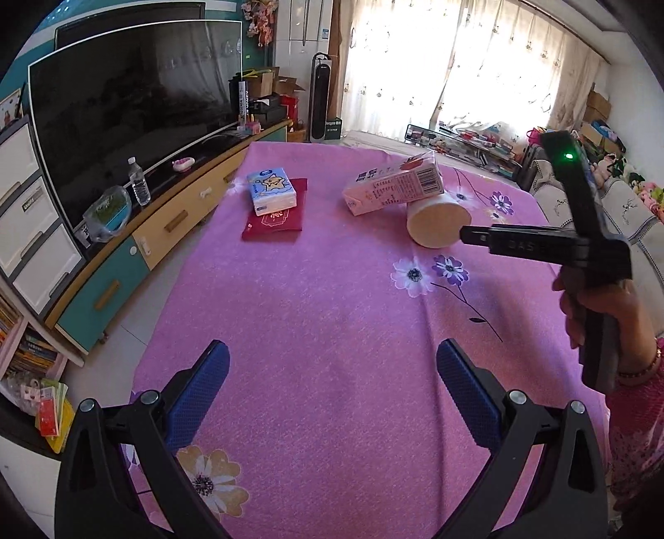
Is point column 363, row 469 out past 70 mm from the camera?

yes

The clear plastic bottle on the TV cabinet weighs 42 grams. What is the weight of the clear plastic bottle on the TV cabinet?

42 grams

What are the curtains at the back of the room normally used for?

They are used to cover the windows, giving privacy and blocking light.

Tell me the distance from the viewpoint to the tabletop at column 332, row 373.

roughly 188 mm

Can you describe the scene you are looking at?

I see a room with a large surface covered by a pink-purple cloth with a flower pattern, with a few boxes, a red packet and a pale round container on it. A big dark television stands on a cabinet to the left, and bright curtained windows are at the back. On the right, a person's hand holds a black device with a green light, and my two gripper fingers are in the foreground.

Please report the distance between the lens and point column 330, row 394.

roughly 176 mm

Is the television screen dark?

Yes, it's dark.

